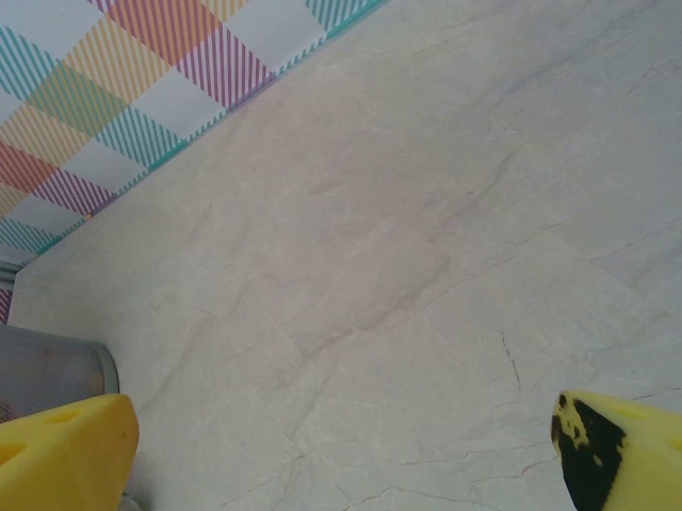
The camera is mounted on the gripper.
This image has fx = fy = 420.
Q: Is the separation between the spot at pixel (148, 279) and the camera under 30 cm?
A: no
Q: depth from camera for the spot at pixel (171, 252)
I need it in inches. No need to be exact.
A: 21 in
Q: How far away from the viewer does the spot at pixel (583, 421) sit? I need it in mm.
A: 82 mm
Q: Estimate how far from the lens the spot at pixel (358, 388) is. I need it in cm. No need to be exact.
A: 33 cm
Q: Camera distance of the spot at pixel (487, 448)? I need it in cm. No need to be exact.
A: 27 cm
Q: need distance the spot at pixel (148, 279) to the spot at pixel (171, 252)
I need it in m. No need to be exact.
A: 0.05 m
